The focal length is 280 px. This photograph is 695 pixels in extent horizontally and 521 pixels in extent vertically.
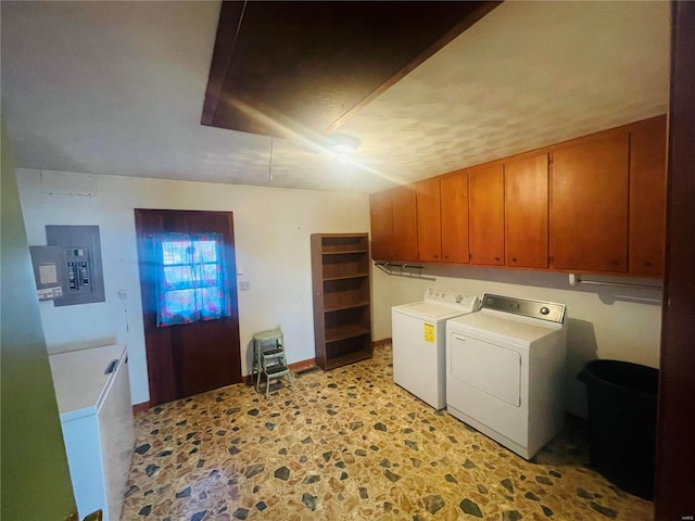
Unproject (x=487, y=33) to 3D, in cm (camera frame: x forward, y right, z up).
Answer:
(96, 49, 79)

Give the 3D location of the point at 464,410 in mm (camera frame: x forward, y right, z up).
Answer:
(2488, 1056, -1360)

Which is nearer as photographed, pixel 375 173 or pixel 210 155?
pixel 210 155

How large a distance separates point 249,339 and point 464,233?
2.76 metres

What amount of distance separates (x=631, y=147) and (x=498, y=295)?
1.57m

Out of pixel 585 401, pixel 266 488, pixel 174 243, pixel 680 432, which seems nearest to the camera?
pixel 680 432

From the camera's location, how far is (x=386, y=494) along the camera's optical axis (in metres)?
1.82

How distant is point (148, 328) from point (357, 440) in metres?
2.36

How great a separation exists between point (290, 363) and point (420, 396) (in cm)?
173

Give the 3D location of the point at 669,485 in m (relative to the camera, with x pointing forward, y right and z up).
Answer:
(0.57, 0.67, -0.47)

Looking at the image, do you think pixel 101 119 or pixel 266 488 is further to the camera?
pixel 266 488

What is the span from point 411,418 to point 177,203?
3.22 meters

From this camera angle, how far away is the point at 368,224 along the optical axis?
4.28m

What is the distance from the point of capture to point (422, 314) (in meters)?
2.84

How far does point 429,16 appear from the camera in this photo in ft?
2.74

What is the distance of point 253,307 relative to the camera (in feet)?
11.1

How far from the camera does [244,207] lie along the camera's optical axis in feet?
10.8

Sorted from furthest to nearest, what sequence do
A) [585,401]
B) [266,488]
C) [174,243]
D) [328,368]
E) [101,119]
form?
[328,368] > [174,243] > [585,401] > [266,488] > [101,119]

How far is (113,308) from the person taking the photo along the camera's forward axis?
270 centimetres

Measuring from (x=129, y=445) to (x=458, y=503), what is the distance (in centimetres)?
240

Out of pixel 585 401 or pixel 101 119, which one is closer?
pixel 101 119

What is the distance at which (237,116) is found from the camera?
4.75 feet

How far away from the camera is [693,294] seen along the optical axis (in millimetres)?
521
